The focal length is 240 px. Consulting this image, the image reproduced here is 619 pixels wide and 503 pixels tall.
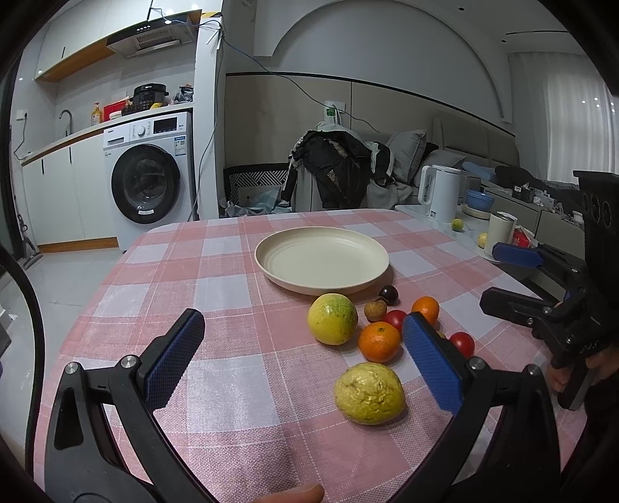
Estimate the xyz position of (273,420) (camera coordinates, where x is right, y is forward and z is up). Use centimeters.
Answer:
(-2.2, 14.1, -13.5)

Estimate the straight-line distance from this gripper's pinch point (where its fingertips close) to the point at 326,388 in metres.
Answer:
0.098

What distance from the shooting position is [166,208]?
46.23 inches

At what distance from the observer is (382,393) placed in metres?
0.127

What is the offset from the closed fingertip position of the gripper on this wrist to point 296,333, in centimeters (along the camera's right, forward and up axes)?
(-0.6, 10.1, -5.9)

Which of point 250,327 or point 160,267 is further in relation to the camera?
point 160,267

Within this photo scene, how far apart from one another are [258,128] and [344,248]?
1.573 m

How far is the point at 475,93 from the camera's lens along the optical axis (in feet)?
5.987

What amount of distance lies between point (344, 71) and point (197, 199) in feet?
5.046

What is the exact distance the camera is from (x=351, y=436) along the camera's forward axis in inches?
5.02

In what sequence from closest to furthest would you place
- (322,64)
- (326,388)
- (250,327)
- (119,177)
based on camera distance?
(326,388), (250,327), (119,177), (322,64)

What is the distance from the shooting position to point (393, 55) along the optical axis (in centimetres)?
156.6

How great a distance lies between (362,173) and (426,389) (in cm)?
116.5

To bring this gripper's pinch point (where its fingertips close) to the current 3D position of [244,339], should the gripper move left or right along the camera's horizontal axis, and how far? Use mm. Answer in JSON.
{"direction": "left", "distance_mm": 59}

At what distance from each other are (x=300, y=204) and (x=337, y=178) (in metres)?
0.413

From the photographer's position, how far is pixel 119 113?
1.039 metres

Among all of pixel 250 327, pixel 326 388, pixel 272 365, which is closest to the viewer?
pixel 326 388

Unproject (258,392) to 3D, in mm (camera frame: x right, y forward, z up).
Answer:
(-37, 165, -124)

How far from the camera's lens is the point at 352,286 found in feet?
0.860

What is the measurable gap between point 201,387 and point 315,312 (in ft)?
0.410

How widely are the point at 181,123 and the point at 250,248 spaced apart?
1080 millimetres

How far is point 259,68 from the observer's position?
1.444 m

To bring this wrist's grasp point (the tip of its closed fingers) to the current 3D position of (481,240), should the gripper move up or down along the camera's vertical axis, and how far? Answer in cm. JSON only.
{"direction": "up", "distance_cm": 4.1}

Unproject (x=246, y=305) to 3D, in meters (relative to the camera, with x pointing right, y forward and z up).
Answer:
(-0.068, 0.270, -0.076)

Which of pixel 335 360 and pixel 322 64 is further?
pixel 322 64

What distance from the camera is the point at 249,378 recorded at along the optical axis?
0.178 m
